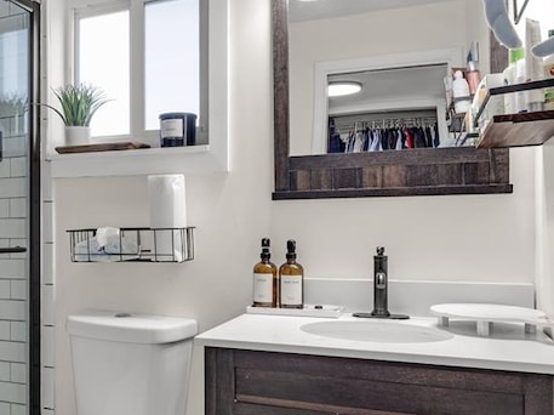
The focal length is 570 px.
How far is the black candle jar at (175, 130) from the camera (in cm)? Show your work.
Edges: (159, 130), (196, 130)
Physical size: about 13.1 cm
Size in pixels = 196 - 159 = 37 px
Distance = focal length * physical size / size in pixels = 570 * 13.1 / 37 = 201.8 cm
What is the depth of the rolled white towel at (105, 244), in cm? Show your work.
Edges: (70, 245), (140, 243)
Physical size: about 24.9 cm
Size in pixels = sqrt((140 - 70)^2 + (245 - 243)^2) = 70 px
Distance = focal length * physical size / size in pixels = 570 * 24.9 / 70 = 202.8 cm
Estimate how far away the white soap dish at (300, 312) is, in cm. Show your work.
Edges: (245, 310), (343, 312)
Physical size: about 30.3 cm
Size in pixels = sqrt((343 - 245)^2 + (312 - 310)^2) = 98 px
Distance = focal length * physical size / size in pixels = 570 * 30.3 / 98 = 176.2 cm
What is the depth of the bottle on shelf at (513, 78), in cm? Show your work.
Edges: (515, 49), (514, 113)
Physical size: about 13.3 cm
Size in pixels = sqrt((515 - 514)^2 + (113 - 49)^2) = 64 px
Distance = focal length * physical size / size in pixels = 570 * 13.3 / 64 = 118.5 cm
